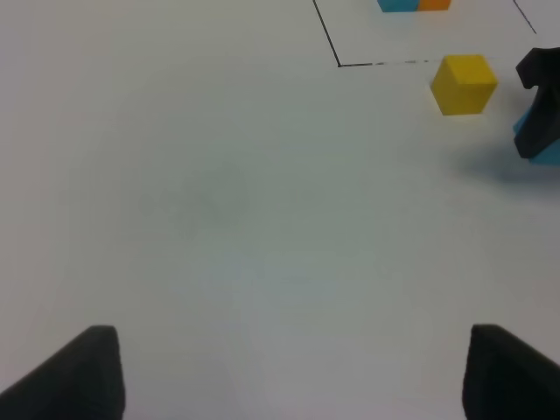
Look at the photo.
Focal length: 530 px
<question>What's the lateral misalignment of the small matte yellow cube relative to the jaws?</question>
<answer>16.0 centimetres to the right</answer>
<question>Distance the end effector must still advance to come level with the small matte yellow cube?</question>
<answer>~38.2 centimetres</answer>
